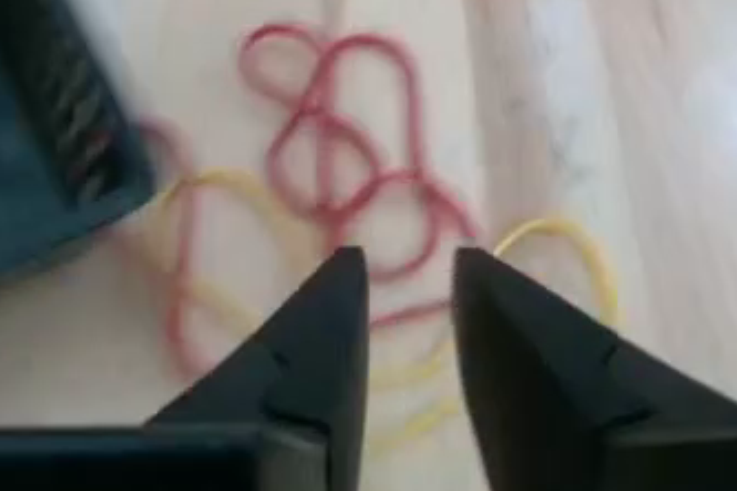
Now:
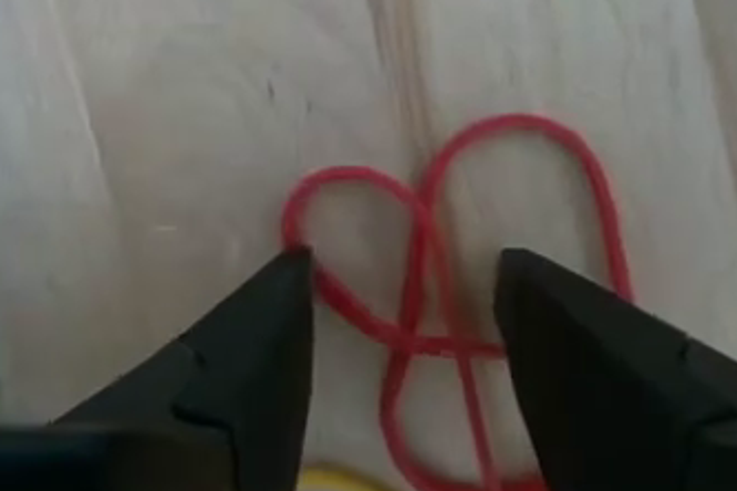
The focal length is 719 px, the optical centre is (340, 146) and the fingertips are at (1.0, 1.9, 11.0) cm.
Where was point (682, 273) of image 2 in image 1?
[445, 136]
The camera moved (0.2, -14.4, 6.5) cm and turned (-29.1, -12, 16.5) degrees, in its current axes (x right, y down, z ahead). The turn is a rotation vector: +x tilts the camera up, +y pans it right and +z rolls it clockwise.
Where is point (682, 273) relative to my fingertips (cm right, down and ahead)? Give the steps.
Match in image 1: (445, 136)
Lens distortion: small
Without the rotation = (445, 136) rotated by (29.1, 12, -16.5) degrees = (569, -342)
Parallax in y = -342 − 273 = -615 px
Pixels from centre = -342 − 146 = -488 px
Depth = (focal length × move down − pixels from centre × move ahead) ÷ parallax = (719 × (-14.4) − (-488) × 6.5) ÷ (-615) = (-10353.6 − (-3172)) ÷ (-615) = -7181.6 ÷ (-615) = 11.7 cm
Right of the camera = (x − centre x) × depth ÷ focal length = (682 − 340) × 11.7 ÷ 719 = 5.6 cm
Down from the camera = (y − centre y) × depth ÷ focal length = (273 − 146) × 11.7 ÷ 719 = 2.1 cm
From the fingertips = (right, down, depth) − fingertips = (5.6, 2.1, 11.7) − (1.0, 1.9, 11.0) = (4.6, 0.2, 0.7) cm
Between the fingers? maybe
